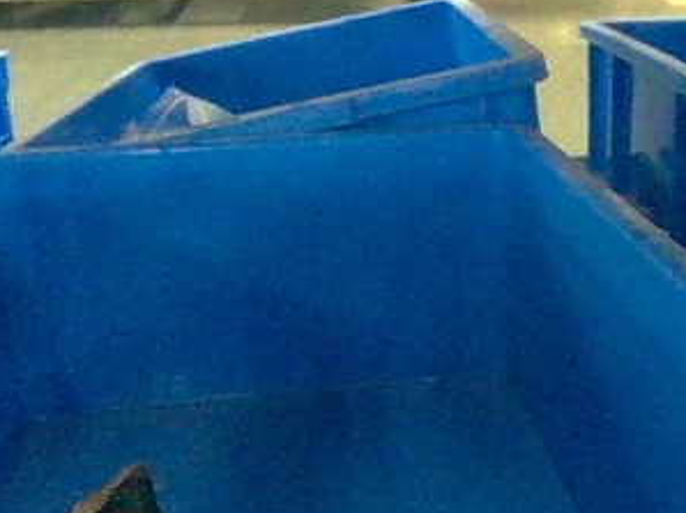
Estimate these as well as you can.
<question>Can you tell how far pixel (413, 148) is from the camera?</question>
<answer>0.53 meters</answer>
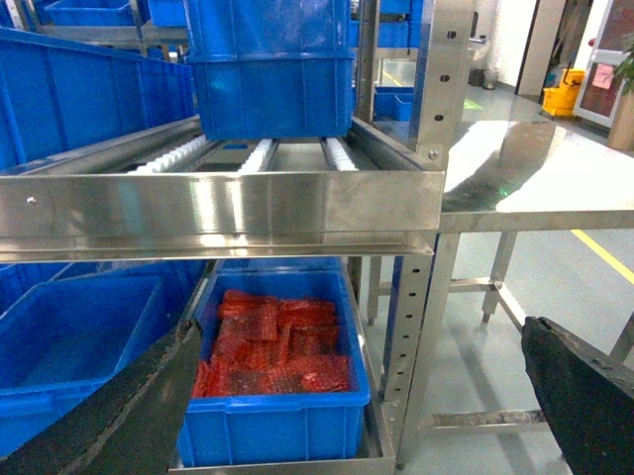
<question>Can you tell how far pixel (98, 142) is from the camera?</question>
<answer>0.67 meters</answer>
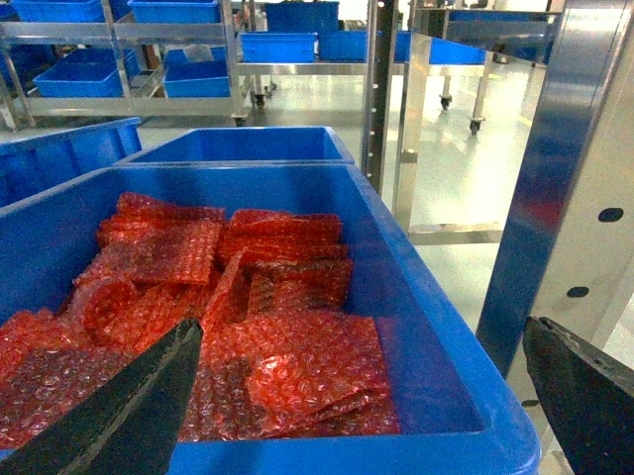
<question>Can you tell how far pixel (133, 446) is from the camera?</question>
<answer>0.07 meters</answer>
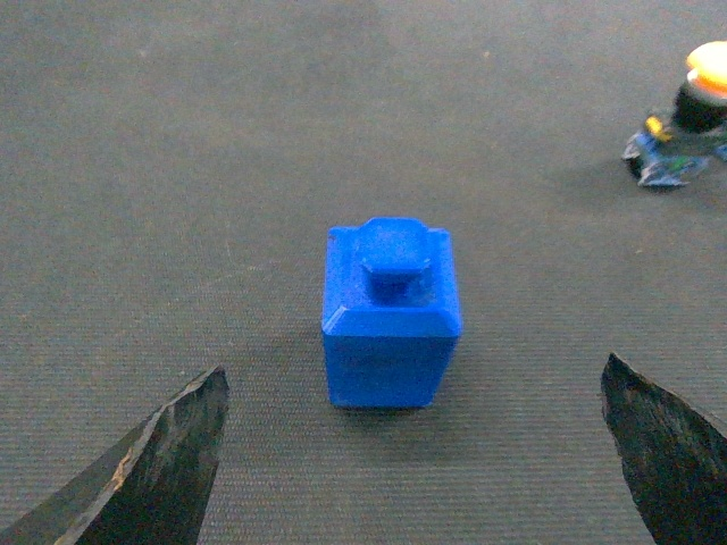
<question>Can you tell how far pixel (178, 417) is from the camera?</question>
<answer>0.08 meters</answer>
